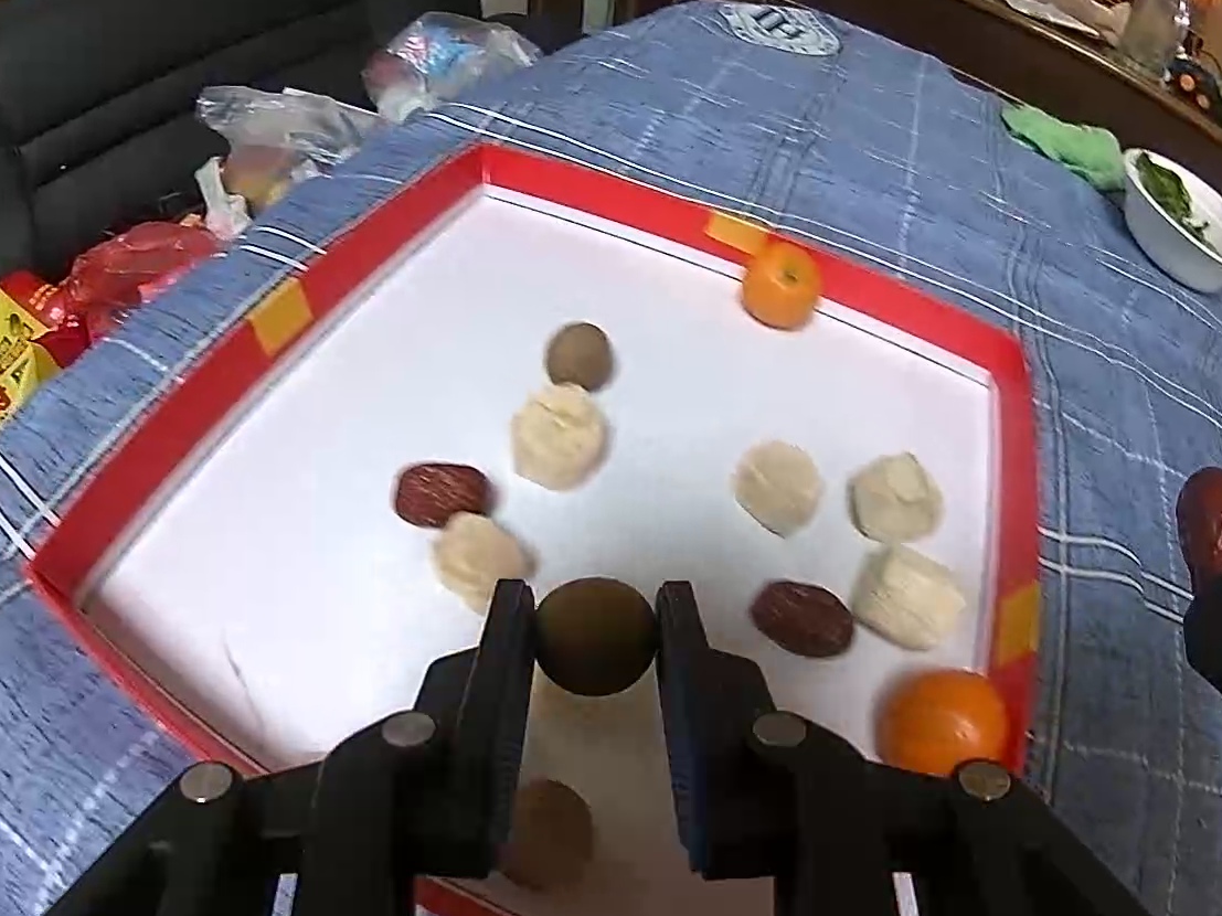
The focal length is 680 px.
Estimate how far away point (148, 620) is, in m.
0.153
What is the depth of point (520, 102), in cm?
35.5
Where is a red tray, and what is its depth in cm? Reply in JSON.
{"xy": [1018, 450], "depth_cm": 20.6}
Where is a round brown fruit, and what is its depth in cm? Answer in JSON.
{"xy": [595, 632], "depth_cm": 10.4}
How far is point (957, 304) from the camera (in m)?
0.289
